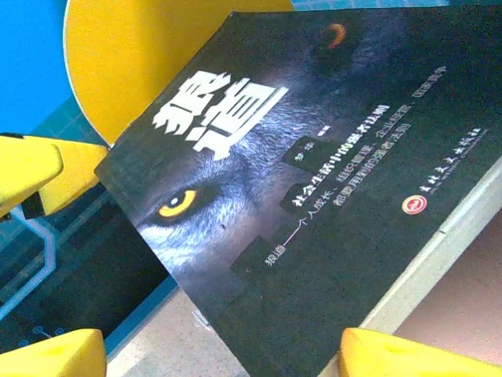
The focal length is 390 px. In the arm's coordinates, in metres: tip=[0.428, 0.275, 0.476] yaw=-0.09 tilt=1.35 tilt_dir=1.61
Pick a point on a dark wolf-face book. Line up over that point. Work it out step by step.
Dark wolf-face book: pixel (324, 181)
Where the gripper would land: (252, 376)
Gap right in the image ≈ 0.033 m
Gap up in the image ≈ 0.055 m
Image right, in the arm's axes = (cos(yaw), sin(yaw)) = (cos(-0.09), sin(-0.09)) = (0.996, -0.090)
Image up, in the arm's axes = (-sin(yaw), cos(yaw)) = (0.090, 0.996)
Move = gap right * image right + gap up * image up = 0.033 * (0.996, -0.090) + 0.055 * (0.090, 0.996) = (0.038, 0.052) m
New position = tip + move = (0.428, 0.275) + (0.038, 0.052) = (0.466, 0.327) m
Length of the move = sqrt(0.038^2 + 0.052^2) = 0.064 m
Lined up already (within 0.02 m)? 0.064 >= 0.02, so no
